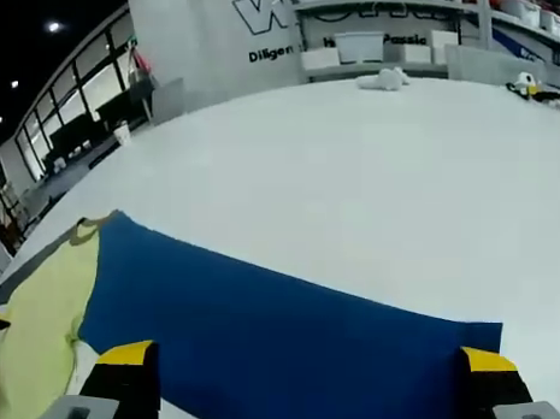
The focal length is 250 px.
[request] How far into the scene is the blue sleeve near (288, 354), counting from the camera?
[reply] 5.0 inches
[request] distance from camera to the spot at pixel (136, 314)?
[reply] 6.9 inches
[request] Tell me the distance between the camera and the spot at pixel (172, 409).
[reply] 4.3 inches
[request] Tell me the distance between the camera and the spot at pixel (195, 106).
[reply] 94.8 inches
[request] Estimate the camera's range to the spot at pixel (116, 64).
[reply] 111.3 inches
[request] distance camera the spot at pixel (234, 291)
[reply] 6.9 inches
[request] What is the distance between the camera and the spot at pixel (252, 58)?
[reply] 89.0 inches
[request] Measure how far the spot at pixel (342, 248) and the blue sleeve near (288, 354) are from each other.
[reply] 3.5 inches
